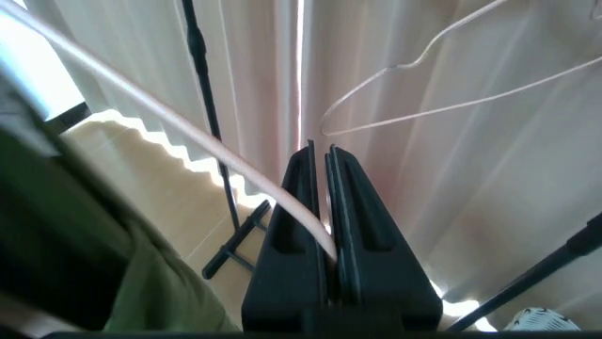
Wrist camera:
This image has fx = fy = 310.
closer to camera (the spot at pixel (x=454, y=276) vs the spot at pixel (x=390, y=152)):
spot at pixel (x=390, y=152)
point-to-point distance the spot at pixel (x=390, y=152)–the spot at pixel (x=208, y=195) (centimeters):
83.2
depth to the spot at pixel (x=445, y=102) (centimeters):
64.3
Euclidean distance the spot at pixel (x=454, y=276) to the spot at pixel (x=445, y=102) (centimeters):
72.1
